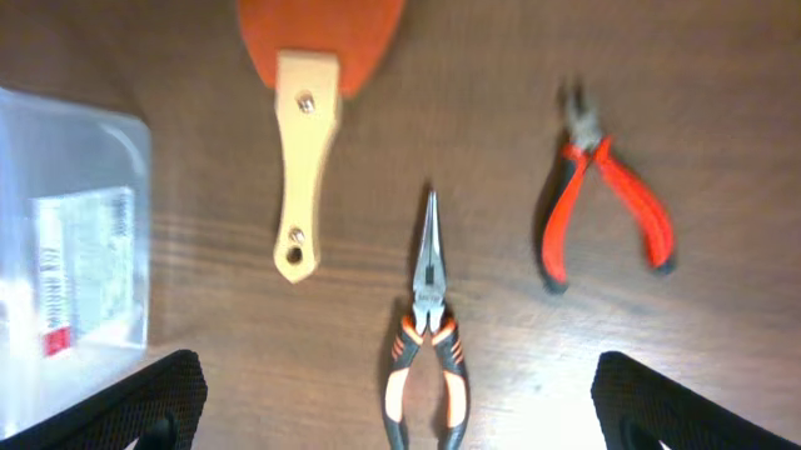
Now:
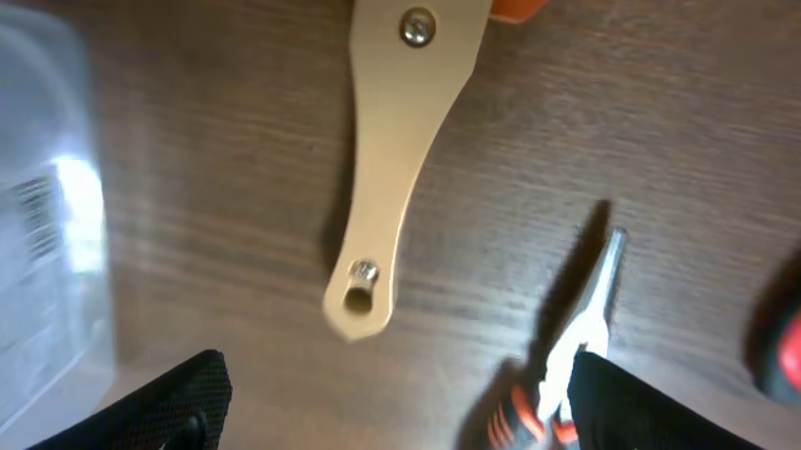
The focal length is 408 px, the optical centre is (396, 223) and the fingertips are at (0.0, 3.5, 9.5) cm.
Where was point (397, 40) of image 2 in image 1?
[298, 110]
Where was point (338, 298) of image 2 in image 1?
[282, 254]
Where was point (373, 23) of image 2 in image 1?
[285, 102]
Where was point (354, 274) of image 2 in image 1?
[290, 238]
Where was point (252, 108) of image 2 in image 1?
[234, 154]
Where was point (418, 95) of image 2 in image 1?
[310, 135]
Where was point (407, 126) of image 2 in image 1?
[307, 150]
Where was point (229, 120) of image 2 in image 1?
[222, 163]
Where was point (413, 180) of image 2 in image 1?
[313, 177]
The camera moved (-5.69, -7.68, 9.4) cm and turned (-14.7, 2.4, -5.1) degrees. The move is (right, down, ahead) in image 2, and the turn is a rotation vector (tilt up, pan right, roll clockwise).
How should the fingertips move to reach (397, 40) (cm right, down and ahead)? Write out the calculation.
In image 1: (298, 110)
Lens distortion: small
Corrected for the turn = (298, 110) rotated by (14.7, -2.4, 5.1) degrees = (284, -27)
Shift in x = 284 − 397 = -113 px
Pixels from centre = 284 − 396 = -112 px
Depth = (focal length × move right − pixels from centre × move ahead) ÷ shift = (408 × (-5.69) − (-112) × 9.4) ÷ (-113) = (-2321.52 − (-1052.8)) ÷ (-113) = -1268.72 ÷ (-113) = 11.2 cm
Right of the camera = (x − centre x) × depth ÷ focal length = (397 − 396) × 11.2 ÷ 408 = 0.0 cm
Down from the camera = (y − centre y) × depth ÷ focal length = (40 − 223) × 11.2 ÷ 408 = -5.0 cm
Offset = (right, down, depth) − fingertips = (0.0, -5.0, 11.2) − (0.0, 3.5, 9.5) = (0.0, -8.5, 1.7) cm
Between the fingers? no
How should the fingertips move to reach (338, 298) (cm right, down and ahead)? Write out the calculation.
In image 1: (282, 254)
Lens distortion: small
Corrected for the turn = (282, 254) rotated by (14.7, -2.4, 5.1) degrees = (264, 137)
Shift in y = 137 − 298 = -161 px
Pixels from centre = 137 − 223 = -86 px
Depth = (focal length × move down − pixels from centre × move ahead) ÷ shift = (408 × (-7.68) − (-86) × 9.4) ÷ (-161) = (-3133.44 − (-808.4)) ÷ (-161) = -2325.04 ÷ (-161) = 14.4 cm
Right of the camera = (x − centre x) × depth ÷ focal length = (338 − 396) × 14.4 ÷ 408 = -2.0 cm
Down from the camera = (y − centre y) × depth ÷ focal length = (298 − 223) × 14.4 ÷ 408 = 2.6 cm
Offset = (right, down, depth) − fingertips = (-2.0, 2.6, 14.4) − (0.0, 3.5, 9.5) = (-2.0, -0.9, 4.9) cm
Between the fingers? no
